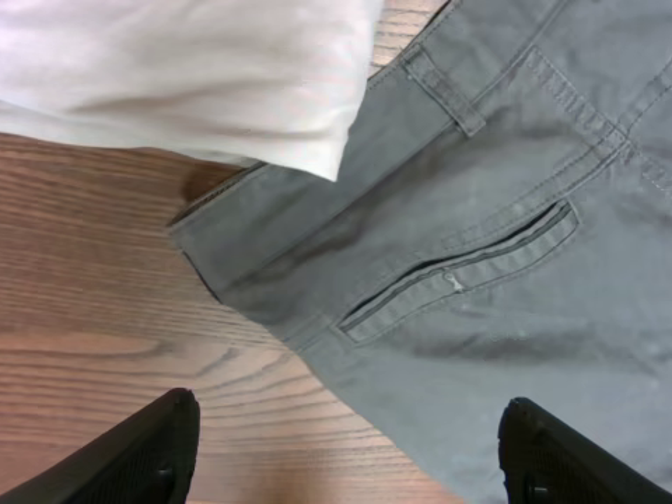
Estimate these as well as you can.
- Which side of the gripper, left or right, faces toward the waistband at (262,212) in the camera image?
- left
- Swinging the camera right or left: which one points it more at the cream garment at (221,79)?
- left
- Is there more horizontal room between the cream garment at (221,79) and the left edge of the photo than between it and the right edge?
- no
